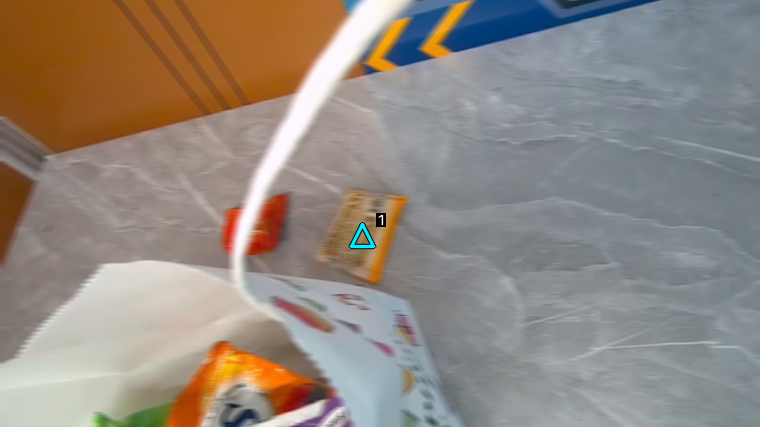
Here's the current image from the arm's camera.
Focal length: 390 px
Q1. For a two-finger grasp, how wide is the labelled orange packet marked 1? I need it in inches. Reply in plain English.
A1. Something like 2.9 in.

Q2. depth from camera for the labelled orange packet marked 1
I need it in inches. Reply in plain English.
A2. I'd estimate 17.5 in.

